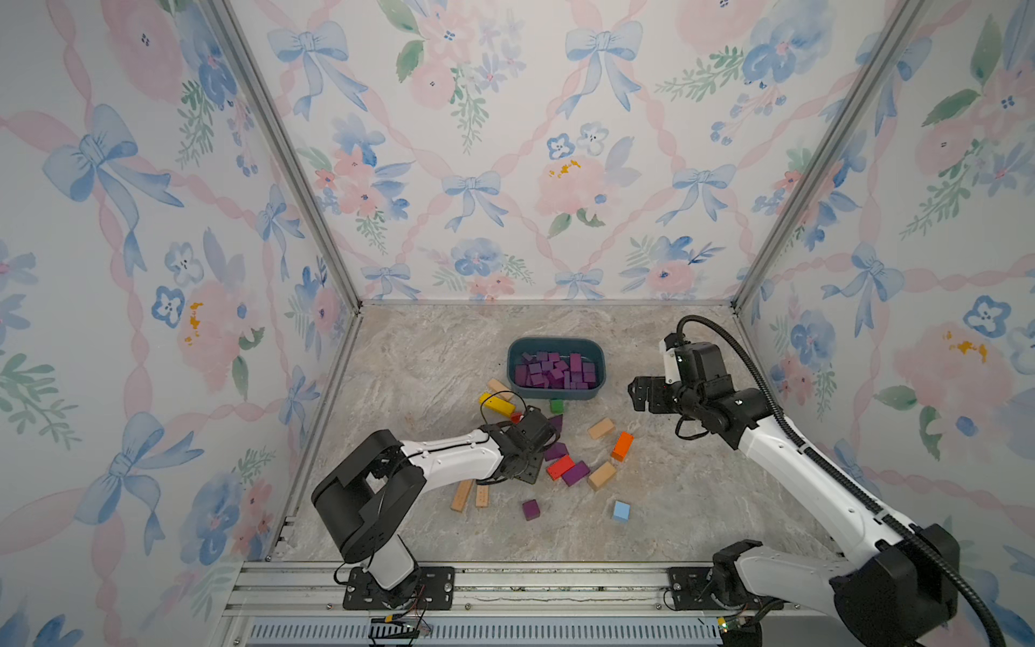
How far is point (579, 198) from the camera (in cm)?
100.6
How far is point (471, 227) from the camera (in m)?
1.067
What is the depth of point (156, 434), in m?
0.584
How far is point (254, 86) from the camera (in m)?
0.776
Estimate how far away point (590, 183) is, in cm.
98.3
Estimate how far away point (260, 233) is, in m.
0.829
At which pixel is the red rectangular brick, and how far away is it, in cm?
(555, 470), 90.3 cm
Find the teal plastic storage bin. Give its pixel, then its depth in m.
(555, 368), 1.041 m
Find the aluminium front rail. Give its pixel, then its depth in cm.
(497, 604), 74.5 cm
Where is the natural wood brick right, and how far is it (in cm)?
(606, 426), 96.5 cm
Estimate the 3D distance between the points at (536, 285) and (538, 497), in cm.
61.9
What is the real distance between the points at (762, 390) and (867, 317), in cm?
48.2
